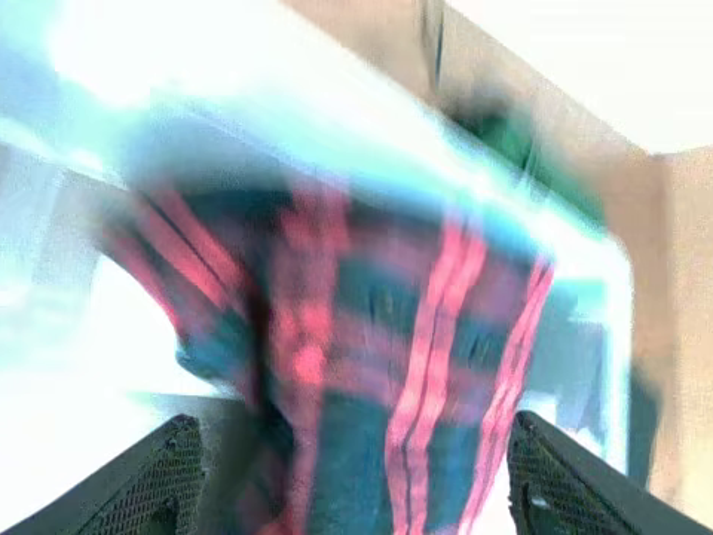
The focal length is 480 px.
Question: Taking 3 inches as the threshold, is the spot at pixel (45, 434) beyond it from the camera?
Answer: Yep.

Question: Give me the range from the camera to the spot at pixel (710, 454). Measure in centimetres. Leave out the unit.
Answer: 73.8

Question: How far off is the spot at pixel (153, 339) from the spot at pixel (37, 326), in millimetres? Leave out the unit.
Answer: 51

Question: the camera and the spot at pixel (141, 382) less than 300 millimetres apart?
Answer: Yep.

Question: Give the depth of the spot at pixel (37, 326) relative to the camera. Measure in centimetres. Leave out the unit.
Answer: 20.2

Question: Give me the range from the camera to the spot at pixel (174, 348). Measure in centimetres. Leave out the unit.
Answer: 24.2

